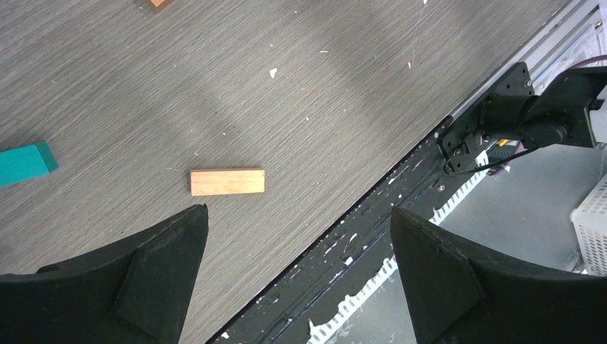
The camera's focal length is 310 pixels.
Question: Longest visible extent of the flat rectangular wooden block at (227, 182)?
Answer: 3.0 in

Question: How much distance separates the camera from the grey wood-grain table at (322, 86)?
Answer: 13.9 in

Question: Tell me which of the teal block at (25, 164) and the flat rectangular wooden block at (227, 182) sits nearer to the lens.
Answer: the teal block

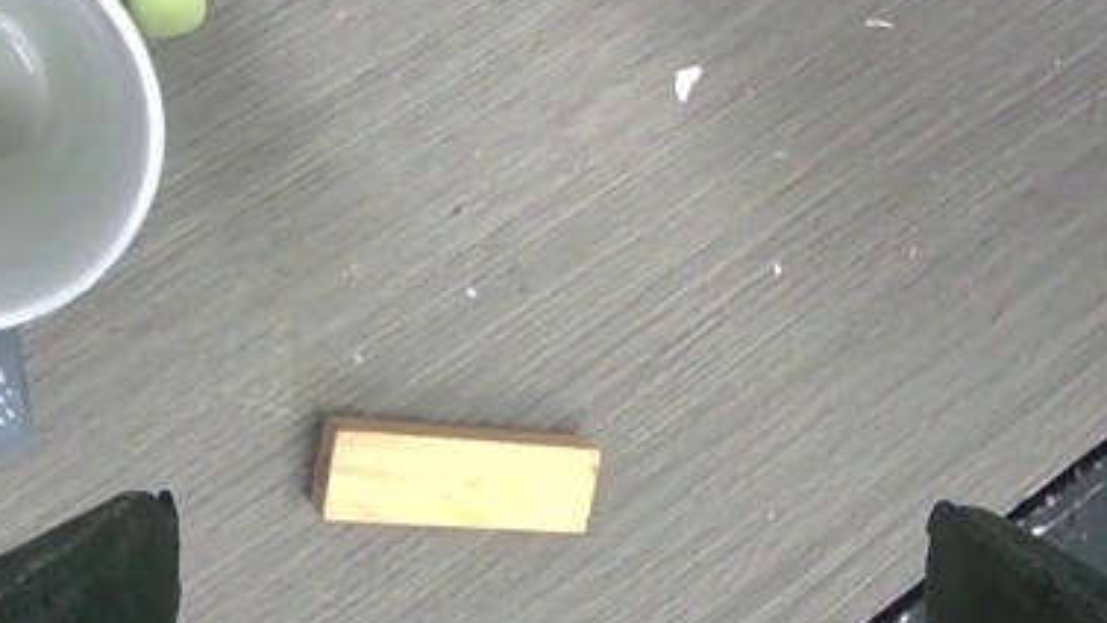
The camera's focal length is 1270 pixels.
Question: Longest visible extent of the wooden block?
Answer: 3.0 in

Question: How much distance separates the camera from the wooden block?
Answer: 13.1 in

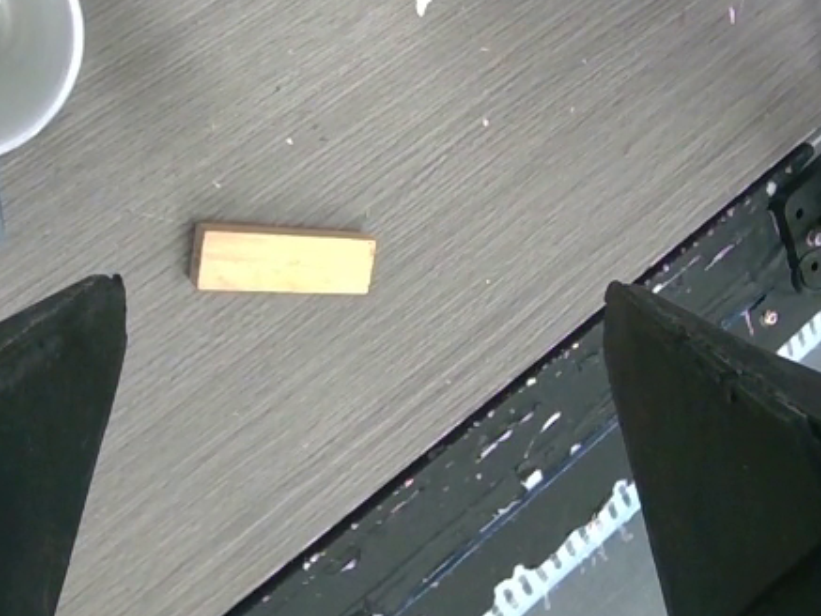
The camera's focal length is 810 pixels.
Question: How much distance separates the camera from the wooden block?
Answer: 13.0 in

